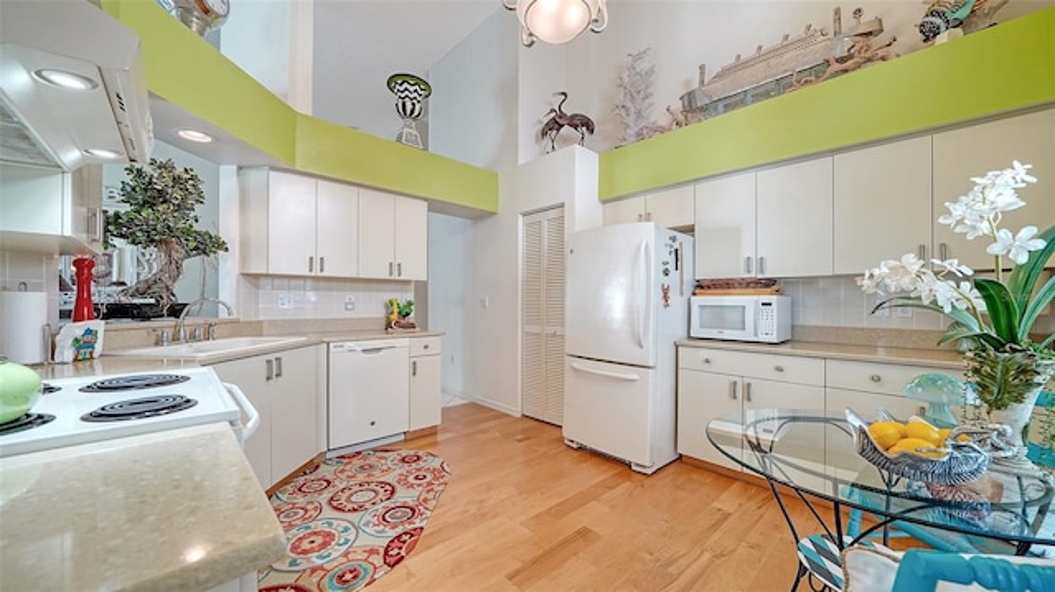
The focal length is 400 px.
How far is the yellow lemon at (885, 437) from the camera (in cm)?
108.4
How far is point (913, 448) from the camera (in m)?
1.022
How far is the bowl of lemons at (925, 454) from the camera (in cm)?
102.5
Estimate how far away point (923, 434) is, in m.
1.062
